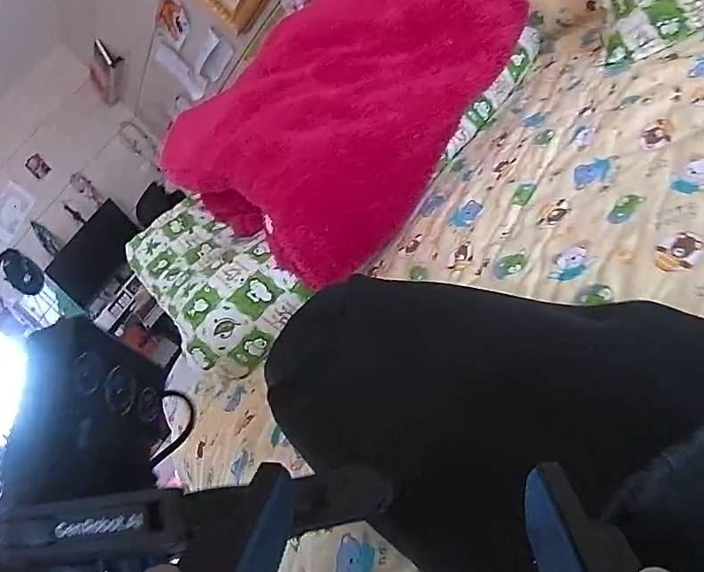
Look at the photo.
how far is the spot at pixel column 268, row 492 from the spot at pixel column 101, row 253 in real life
2.995m.

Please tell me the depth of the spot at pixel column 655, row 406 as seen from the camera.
0.169m.

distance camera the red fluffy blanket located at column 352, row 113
0.525m.

